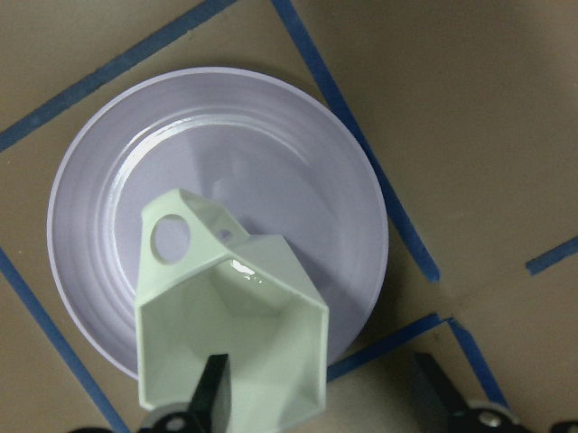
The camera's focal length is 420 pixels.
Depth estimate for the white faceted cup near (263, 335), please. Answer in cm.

25.2

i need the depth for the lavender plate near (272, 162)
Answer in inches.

10.1

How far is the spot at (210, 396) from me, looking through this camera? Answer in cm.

12.1

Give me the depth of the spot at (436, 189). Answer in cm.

26.1

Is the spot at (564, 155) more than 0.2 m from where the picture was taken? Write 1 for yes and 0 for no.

1

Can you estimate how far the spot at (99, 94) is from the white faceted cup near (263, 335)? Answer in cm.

17.7

